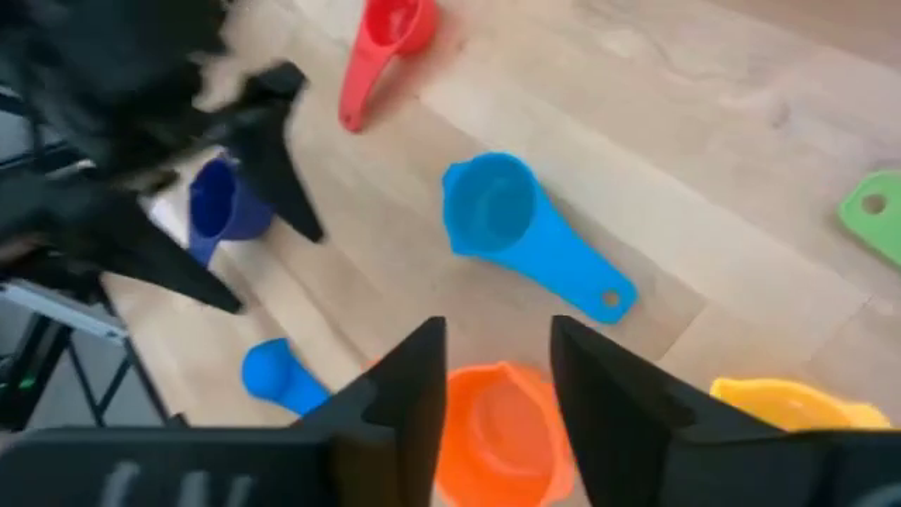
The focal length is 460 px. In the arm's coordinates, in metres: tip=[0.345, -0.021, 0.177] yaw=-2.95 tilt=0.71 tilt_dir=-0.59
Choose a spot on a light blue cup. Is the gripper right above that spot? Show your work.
Light blue cup: pixel (521, 245)
Spot straight below the gripper: (635, 320)
Error right in the image ≈ -0.056 m
Error up in the image ≈ 0.043 m
Image right, in the arm's axes = (cos(yaw), sin(yaw)) = (cos(-2.95), sin(-2.95)) = (-0.982, -0.190)
Image up, in the arm's axes = (-sin(yaw), cos(yaw)) = (0.190, -0.982)
Move = error right * image right + error up * image up = -0.056 * (-0.982, -0.190) + 0.043 * (0.190, -0.982) = (0.063, -0.032) m
New position = tip + move = (0.345, -0.021) + (0.063, -0.032) = (0.408, -0.053) m
Distance to move = sqrt(0.063^2 + (-0.032)^2) = 0.071 m
Lined up (within 0.02 m)? 0.071 >= 0.02, so no
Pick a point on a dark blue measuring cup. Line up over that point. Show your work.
Dark blue measuring cup: pixel (230, 216)
Spot straight below the gripper: (635, 320)
Error right in the image ≈ -0.322 m
Error up in the image ≈ 0.087 m
Image right, in the arm's axes = (cos(yaw), sin(yaw)) = (cos(-2.95), sin(-2.95)) = (-0.982, -0.190)
Image up, in the arm's axes = (-sin(yaw), cos(yaw)) = (0.190, -0.982)
Move = error right * image right + error up * image up = -0.322 * (-0.982, -0.190) + 0.087 * (0.190, -0.982) = (0.333, -0.024) m
New position = tip + move = (0.345, -0.021) + (0.333, -0.024) = (0.678, -0.045) m
Distance to move = sqrt(0.333^2 + (-0.024)^2) = 0.334 m
Lined up before the move (within 0.02 m)? 0.334 >= 0.02, so no
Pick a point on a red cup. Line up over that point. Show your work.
Red cup: pixel (399, 23)
Spot straight below the gripper: (635, 320)
Error right in the image ≈ -0.162 m
Error up in the image ≈ 0.230 m
Image right, in the arm's axes = (cos(yaw), sin(yaw)) = (cos(-2.95), sin(-2.95)) = (-0.982, -0.190)
Image up, in the arm's axes = (-sin(yaw), cos(yaw)) = (0.190, -0.982)
Move = error right * image right + error up * image up = -0.162 * (-0.982, -0.190) + 0.230 * (0.190, -0.982) = (0.203, -0.195) m
New position = tip + move = (0.345, -0.021) + (0.203, -0.195) = (0.548, -0.216) m
Distance to move = sqrt(0.203^2 + (-0.195)^2) = 0.281 m
Lined up before the move (within 0.02 m)? 0.281 >= 0.02, so no
